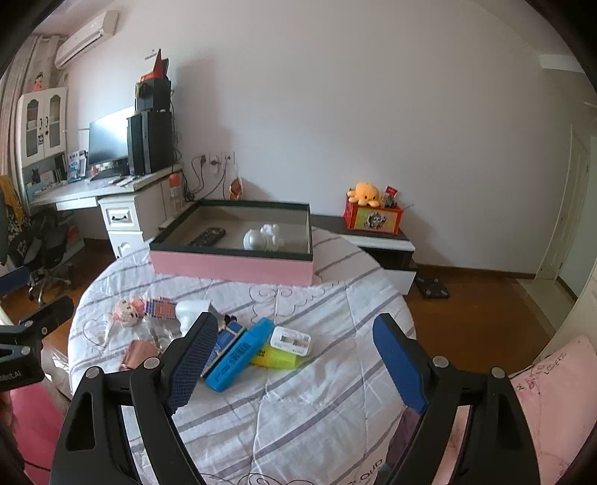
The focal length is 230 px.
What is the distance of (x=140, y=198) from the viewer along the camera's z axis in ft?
3.068

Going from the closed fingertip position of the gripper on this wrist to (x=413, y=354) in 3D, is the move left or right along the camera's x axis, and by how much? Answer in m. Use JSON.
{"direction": "right", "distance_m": 0.045}

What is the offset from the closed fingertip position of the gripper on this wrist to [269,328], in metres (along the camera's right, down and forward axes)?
(-0.028, 0.046, 0.118)

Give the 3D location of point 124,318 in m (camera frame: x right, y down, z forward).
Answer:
(-0.227, 0.085, 0.238)

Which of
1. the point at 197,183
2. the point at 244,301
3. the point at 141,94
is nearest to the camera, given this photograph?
the point at 244,301

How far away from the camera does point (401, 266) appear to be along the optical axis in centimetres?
122.1

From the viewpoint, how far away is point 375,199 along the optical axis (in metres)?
1.208

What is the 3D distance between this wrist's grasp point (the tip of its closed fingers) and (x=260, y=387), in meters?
0.131

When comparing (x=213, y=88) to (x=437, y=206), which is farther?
(x=437, y=206)

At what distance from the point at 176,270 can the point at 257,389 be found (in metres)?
0.245

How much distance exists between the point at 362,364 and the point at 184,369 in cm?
21.8

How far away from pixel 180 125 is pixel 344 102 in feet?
3.365

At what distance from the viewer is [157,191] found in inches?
42.27

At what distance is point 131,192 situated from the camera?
90.3 cm

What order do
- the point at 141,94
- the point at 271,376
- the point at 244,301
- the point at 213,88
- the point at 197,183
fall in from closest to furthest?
1. the point at 271,376
2. the point at 244,301
3. the point at 141,94
4. the point at 213,88
5. the point at 197,183

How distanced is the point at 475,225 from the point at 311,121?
1.493m

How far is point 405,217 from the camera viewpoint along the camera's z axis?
57.00 inches

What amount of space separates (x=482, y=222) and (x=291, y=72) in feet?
5.887

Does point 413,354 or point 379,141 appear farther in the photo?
point 379,141

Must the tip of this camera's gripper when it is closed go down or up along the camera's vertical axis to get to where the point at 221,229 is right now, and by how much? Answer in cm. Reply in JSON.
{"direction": "up", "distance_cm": 9.3}

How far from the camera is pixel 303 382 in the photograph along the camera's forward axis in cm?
21.4

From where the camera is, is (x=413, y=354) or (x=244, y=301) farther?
(x=244, y=301)

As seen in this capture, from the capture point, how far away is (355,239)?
1195 millimetres

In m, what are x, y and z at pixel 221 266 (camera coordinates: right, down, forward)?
(-0.112, 0.017, 0.343)

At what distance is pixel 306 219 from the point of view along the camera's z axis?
1.728 ft

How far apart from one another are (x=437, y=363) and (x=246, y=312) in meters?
0.265

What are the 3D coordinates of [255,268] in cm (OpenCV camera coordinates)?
(-5.8, 2.0, 34.3)
